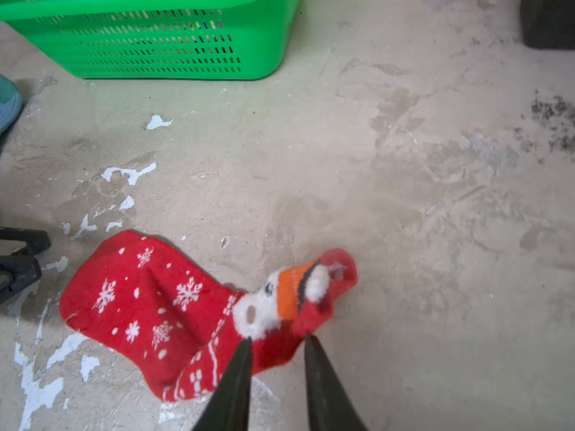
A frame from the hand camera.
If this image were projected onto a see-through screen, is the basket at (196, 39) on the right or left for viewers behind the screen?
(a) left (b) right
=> b
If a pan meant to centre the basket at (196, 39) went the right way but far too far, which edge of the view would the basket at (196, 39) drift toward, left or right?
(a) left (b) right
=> b
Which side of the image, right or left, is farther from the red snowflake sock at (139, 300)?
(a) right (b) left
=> a
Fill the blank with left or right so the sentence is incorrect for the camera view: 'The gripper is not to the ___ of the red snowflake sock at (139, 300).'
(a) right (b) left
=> a
